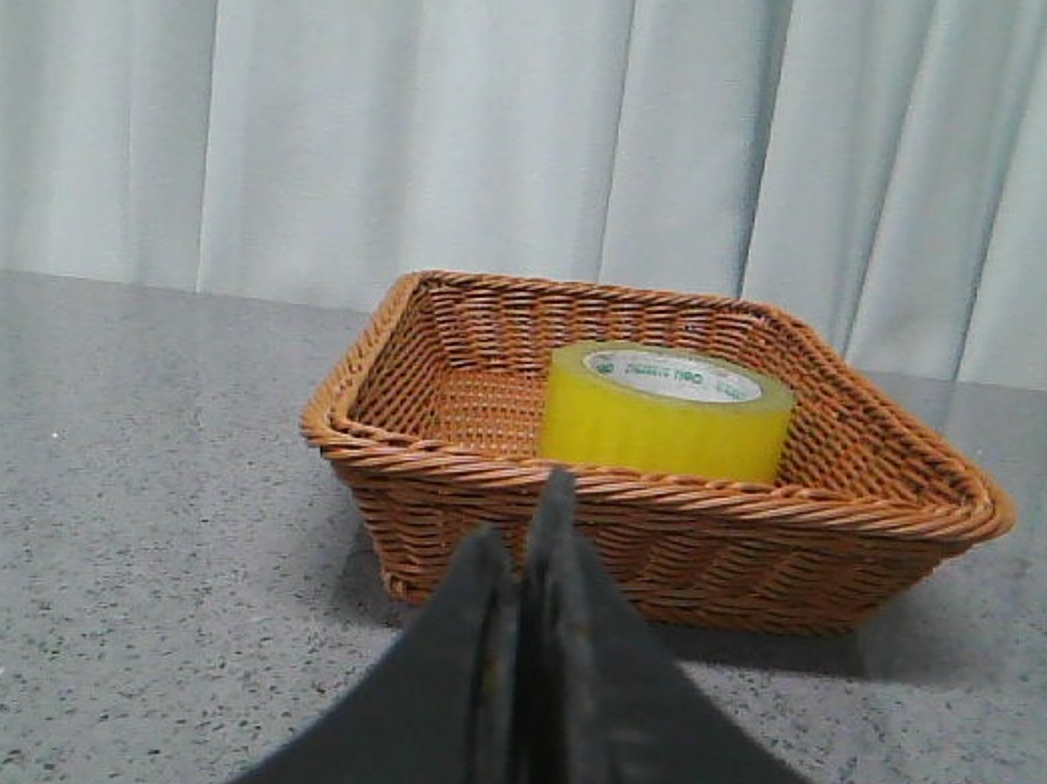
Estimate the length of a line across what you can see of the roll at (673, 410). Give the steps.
Real size: about 10.4 cm
Endpoints: (547, 395), (787, 425)
Apparent size = sqrt((787 - 547)^2 + (425 - 395)^2) = 242 px
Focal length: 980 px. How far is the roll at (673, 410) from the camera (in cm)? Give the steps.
Depth = focal length * real size / apparent size = 980 * 10.4 / 242 = 42.1 cm
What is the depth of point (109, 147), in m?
0.75
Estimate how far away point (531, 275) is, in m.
0.79
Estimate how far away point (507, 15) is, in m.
0.73
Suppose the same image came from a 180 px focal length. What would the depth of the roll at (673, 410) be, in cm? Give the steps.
Depth = focal length * real size / apparent size = 180 * 10.4 / 242 = 7.7 cm
